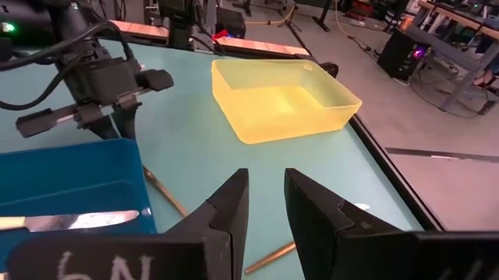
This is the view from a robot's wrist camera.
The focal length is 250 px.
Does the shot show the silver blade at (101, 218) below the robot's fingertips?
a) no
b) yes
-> b
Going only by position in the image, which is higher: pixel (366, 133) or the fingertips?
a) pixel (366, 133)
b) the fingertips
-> a
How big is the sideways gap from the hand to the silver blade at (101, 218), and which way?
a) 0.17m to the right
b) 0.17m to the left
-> b
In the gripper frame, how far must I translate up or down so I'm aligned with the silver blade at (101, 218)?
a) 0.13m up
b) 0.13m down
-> b
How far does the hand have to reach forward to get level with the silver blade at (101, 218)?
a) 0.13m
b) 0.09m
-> a
